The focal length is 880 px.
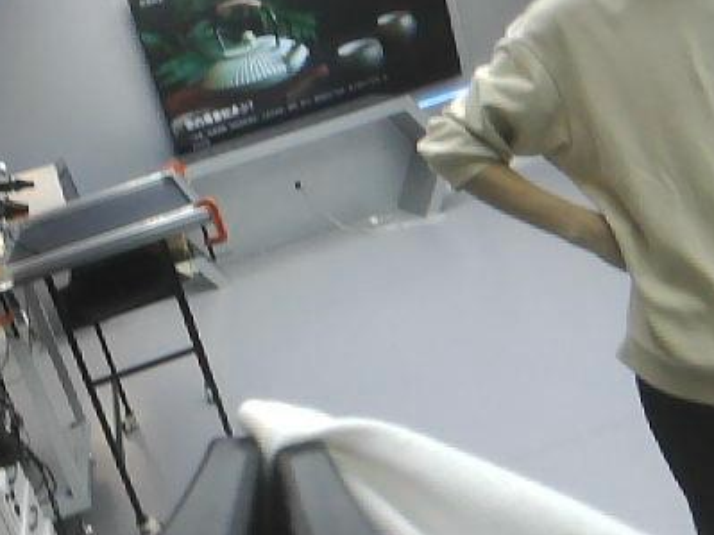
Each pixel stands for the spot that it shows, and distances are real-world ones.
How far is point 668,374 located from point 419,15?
4506mm

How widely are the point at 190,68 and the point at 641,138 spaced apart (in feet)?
14.441

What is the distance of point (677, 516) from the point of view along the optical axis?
82.74 inches

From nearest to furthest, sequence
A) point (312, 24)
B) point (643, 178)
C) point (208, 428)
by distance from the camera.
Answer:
point (643, 178) < point (208, 428) < point (312, 24)

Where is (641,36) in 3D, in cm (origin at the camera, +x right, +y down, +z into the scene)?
(28.2, -23.2, 92.8)

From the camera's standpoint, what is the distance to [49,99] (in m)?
5.028

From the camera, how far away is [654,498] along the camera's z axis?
217.5 centimetres

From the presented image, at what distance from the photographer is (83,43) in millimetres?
5032

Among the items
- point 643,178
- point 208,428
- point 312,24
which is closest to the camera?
point 643,178

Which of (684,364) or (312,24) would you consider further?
(312,24)

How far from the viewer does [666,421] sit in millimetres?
1096

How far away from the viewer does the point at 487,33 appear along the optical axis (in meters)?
5.339

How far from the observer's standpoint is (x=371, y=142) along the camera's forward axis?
515.4 cm

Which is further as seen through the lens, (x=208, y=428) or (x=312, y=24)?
(x=312, y=24)

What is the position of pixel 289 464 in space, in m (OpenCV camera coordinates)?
(-0.008, 0.023, 0.104)

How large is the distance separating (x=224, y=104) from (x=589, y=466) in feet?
11.215

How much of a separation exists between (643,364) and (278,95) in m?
4.346

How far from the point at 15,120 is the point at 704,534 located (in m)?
4.707

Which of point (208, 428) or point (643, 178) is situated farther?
point (208, 428)

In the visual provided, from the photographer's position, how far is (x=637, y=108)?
94.7 centimetres

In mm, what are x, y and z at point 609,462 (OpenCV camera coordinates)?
(638, 499, 2356)

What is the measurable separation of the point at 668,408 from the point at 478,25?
454.4cm

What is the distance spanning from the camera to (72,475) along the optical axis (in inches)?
99.44
